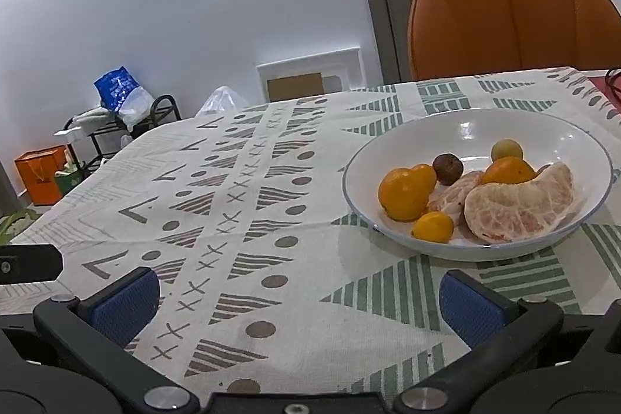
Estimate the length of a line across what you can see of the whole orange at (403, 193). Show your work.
Actual size: about 3.5 cm
Endpoints: (387, 214), (417, 177)
Apparent size = sqrt((417 - 387)^2 + (214 - 177)^2) = 48 px
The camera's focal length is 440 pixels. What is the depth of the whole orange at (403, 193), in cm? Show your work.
Depth = focal length * actual size / apparent size = 440 * 3.5 / 48 = 32.1 cm
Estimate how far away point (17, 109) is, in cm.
234.2
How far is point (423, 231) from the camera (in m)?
0.276
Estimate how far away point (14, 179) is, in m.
2.486
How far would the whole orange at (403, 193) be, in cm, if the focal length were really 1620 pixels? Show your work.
Depth = focal length * actual size / apparent size = 1620 * 3.5 / 48 = 118.1 cm
